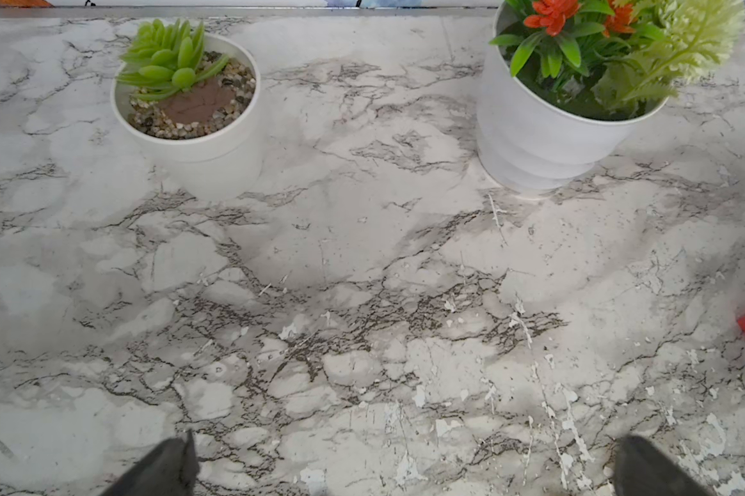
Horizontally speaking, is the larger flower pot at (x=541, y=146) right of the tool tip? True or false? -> True.
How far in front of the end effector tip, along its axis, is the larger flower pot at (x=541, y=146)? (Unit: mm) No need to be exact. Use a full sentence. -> The fingertips would draw even with the larger flower pot at (x=541, y=146) after a forward move of 231 mm.
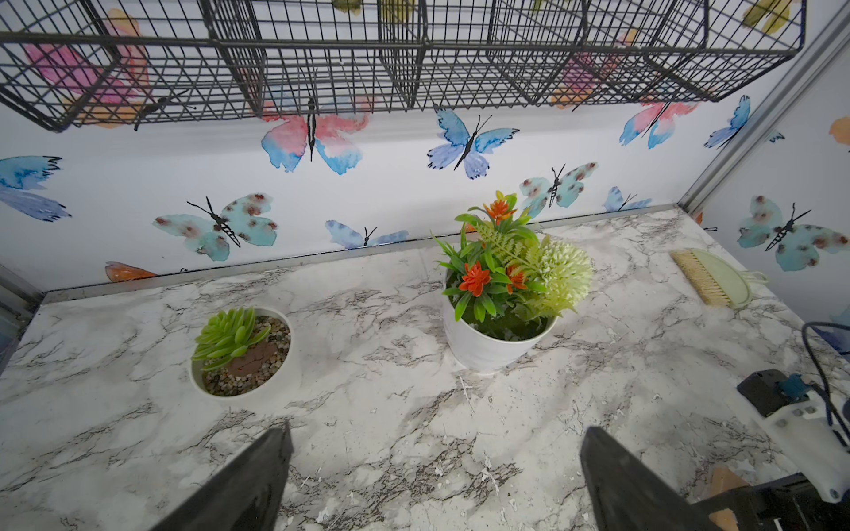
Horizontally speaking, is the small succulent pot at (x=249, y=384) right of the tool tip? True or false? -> False.
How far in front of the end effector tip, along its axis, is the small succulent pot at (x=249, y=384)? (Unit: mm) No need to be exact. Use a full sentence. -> The fingertips would draw even with the small succulent pot at (x=249, y=384) after a forward move of 144 mm.
